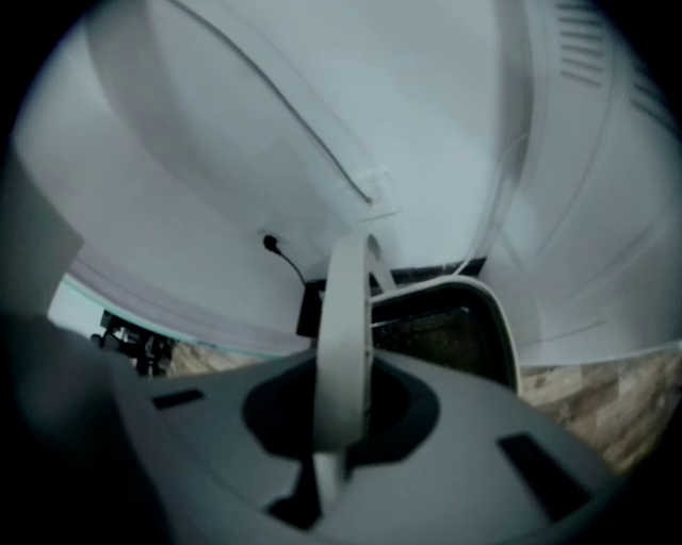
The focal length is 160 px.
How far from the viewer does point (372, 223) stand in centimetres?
31.5

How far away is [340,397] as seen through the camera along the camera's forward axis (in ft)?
0.240

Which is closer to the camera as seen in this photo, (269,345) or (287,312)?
(269,345)

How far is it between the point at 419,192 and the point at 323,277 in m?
0.406

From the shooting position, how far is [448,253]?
1.183 ft

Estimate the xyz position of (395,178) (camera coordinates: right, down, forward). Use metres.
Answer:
(0.081, -0.144, 0.225)

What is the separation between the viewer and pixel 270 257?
46.3 cm

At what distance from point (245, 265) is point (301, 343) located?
0.328 meters

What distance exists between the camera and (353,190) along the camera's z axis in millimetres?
255

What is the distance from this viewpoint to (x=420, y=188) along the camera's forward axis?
232 millimetres

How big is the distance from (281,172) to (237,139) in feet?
0.300

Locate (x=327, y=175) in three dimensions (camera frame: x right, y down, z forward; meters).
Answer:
(-0.026, -0.153, 0.235)

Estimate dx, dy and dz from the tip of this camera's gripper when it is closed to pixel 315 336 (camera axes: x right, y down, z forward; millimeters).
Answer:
(-101, 203, 478)

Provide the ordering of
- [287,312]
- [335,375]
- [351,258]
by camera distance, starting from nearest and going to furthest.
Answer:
1. [335,375]
2. [351,258]
3. [287,312]

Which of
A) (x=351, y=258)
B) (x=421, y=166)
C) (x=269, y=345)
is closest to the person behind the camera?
(x=351, y=258)

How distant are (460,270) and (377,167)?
1.204 feet

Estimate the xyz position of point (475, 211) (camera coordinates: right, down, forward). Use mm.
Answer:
(247, -111, 241)

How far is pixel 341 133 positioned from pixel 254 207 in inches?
9.24

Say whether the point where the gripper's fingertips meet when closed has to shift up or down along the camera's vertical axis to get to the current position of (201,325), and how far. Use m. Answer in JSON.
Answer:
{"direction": "down", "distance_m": 0.070}

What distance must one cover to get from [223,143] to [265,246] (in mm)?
250

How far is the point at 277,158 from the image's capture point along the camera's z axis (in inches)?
8.33

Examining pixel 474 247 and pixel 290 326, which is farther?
pixel 290 326

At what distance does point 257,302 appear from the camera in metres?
0.414

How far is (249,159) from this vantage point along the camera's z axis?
0.211m

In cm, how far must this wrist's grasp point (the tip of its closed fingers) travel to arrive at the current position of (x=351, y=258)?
6.3

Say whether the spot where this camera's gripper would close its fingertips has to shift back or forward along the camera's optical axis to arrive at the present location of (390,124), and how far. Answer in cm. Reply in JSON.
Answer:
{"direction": "forward", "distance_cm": 5.0}

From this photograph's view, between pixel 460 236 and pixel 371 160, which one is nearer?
pixel 371 160
